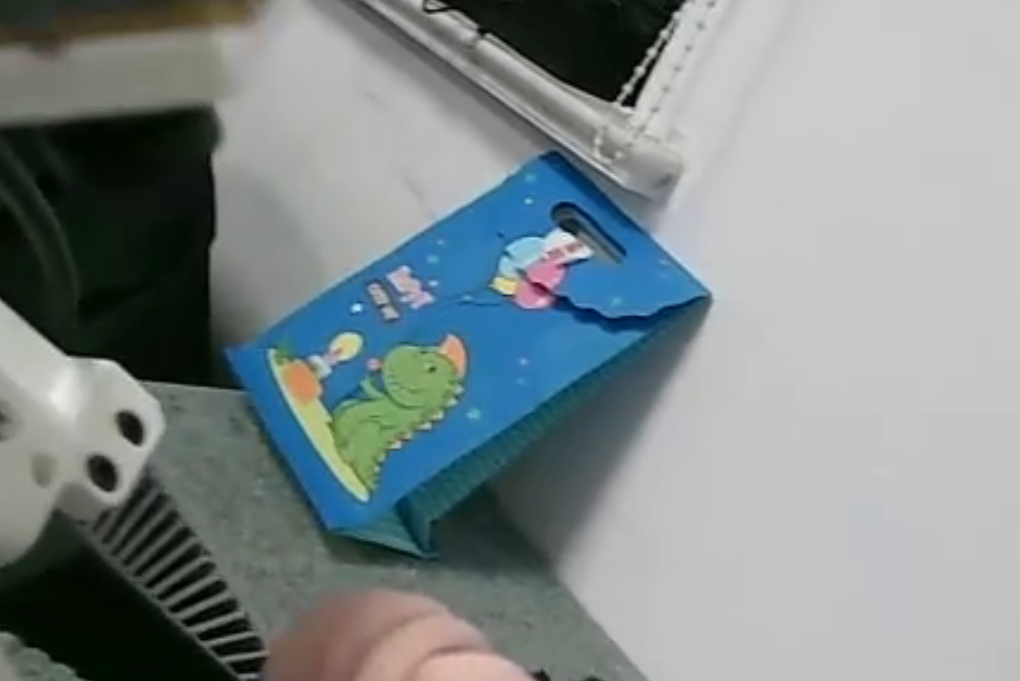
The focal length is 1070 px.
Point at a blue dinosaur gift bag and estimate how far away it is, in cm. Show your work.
Location: (466, 345)
Edge pixels: (294, 474), (655, 245)
Apparent span = √((655 - 294)² + (474 - 245)²) = 428 px
Physical span ≈ 26.9 cm
Distance = focal length · physical span / apparent span = 1070 · 26.9 / 428 = 67.2 cm
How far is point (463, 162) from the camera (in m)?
0.846
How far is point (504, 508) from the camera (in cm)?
75.1
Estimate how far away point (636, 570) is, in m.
0.687
